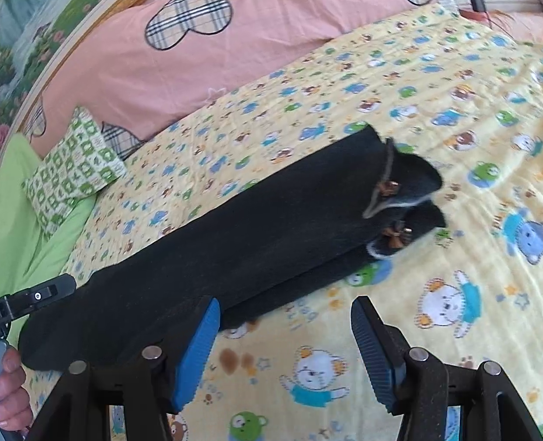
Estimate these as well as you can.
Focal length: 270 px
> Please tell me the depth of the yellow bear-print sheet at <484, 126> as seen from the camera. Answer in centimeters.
I'd estimate 16.9 cm.
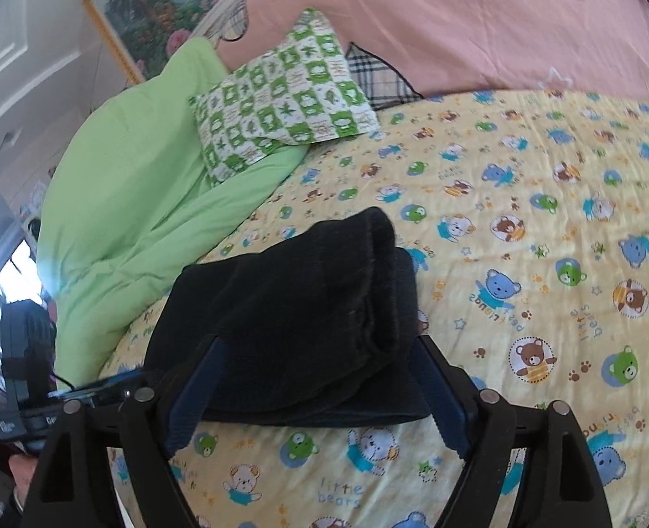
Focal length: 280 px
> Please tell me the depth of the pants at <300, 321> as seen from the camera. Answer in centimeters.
I'd estimate 14.6 cm.
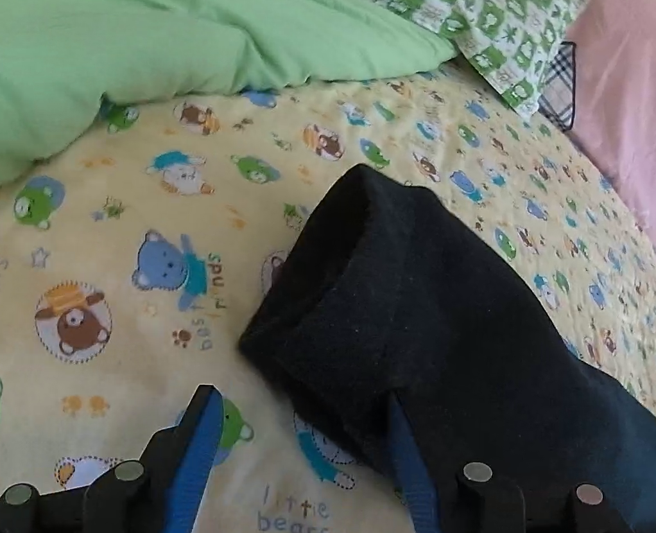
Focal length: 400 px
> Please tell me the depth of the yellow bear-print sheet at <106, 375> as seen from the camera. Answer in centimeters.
I'd estimate 12.3 cm.
